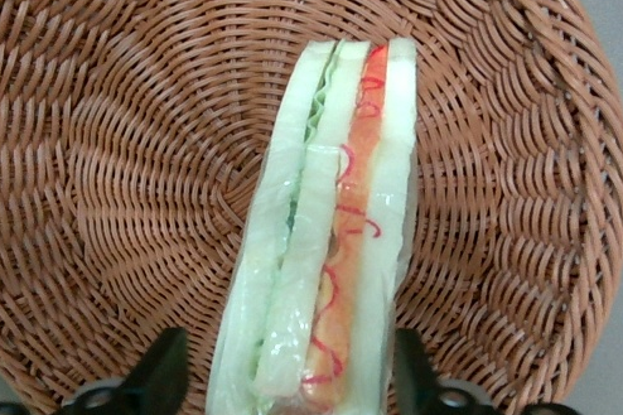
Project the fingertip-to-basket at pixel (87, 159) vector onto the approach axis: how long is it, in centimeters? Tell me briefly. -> 10.0 cm from the fingertips.
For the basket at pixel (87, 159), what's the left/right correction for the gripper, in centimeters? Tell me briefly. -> Roughly 11.3 cm to the left.
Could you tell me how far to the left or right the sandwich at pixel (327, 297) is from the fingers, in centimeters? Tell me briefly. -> 1.1 cm to the right, approximately.
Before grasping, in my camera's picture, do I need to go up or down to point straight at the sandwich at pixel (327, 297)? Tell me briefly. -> Go up to aim at the sandwich at pixel (327, 297).
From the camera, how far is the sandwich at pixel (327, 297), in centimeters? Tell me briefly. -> Estimated at 14.0 cm.
